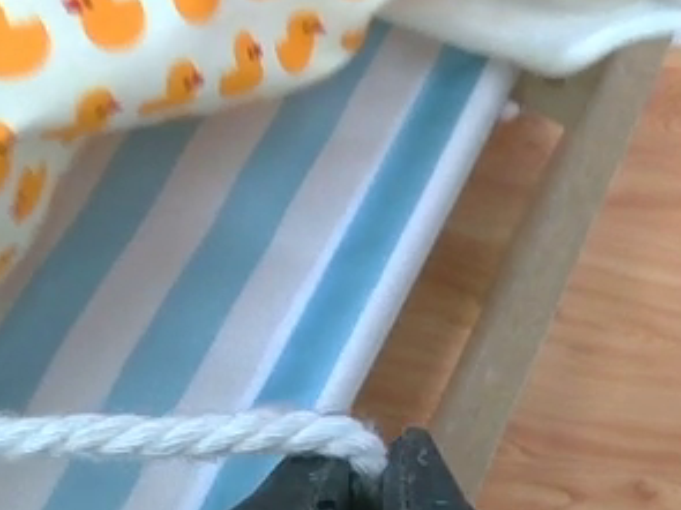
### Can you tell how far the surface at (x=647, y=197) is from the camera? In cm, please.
44.2 cm

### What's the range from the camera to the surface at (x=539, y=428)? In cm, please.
39.0 cm

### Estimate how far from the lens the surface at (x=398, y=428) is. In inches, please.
15.1 in

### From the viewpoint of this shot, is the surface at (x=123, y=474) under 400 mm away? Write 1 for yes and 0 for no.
1

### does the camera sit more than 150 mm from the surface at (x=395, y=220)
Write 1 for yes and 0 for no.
1

